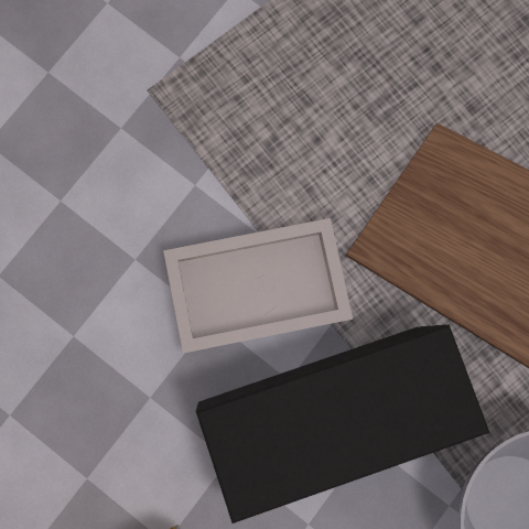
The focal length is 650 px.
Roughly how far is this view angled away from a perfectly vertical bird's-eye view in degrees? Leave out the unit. 8
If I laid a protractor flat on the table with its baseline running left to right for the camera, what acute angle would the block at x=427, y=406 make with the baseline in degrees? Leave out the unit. 19
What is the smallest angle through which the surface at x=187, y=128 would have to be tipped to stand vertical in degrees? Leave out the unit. 89
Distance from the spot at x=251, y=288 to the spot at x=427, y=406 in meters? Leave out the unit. 0.10
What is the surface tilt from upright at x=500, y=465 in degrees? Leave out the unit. 90
